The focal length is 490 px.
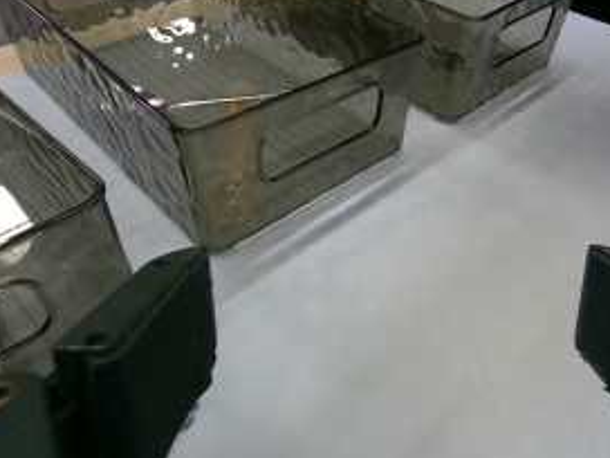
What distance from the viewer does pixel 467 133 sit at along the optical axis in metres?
0.334

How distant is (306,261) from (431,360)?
8.1 centimetres

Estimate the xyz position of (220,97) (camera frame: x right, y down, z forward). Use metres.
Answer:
(-0.059, -0.094, 0.361)

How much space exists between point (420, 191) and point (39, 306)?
207 millimetres

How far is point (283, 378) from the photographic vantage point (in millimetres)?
208

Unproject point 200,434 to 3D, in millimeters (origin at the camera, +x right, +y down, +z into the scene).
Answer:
(-40, 80, 192)

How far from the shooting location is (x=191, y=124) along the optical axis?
337 millimetres

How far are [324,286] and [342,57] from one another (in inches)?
6.59

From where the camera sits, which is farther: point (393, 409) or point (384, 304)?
point (384, 304)

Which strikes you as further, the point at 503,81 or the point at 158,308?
the point at 503,81

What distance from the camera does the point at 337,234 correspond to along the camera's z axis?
0.875ft

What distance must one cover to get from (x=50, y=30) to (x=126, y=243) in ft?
0.408

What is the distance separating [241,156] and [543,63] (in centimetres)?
30.7

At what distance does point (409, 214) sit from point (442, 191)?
0.101 ft

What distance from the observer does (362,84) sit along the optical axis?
0.825 feet

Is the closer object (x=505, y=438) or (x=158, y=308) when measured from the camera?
(x=158, y=308)

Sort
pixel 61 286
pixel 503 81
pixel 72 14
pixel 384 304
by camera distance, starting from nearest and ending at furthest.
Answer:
pixel 61 286, pixel 384 304, pixel 503 81, pixel 72 14

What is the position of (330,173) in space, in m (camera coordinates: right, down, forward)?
(0.015, -0.031, 0.278)

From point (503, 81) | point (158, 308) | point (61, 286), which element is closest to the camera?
point (158, 308)

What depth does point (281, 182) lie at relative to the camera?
0.837ft

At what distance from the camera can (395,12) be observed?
32.6 cm

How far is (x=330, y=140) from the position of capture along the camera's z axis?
0.317 m

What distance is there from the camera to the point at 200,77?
0.381m
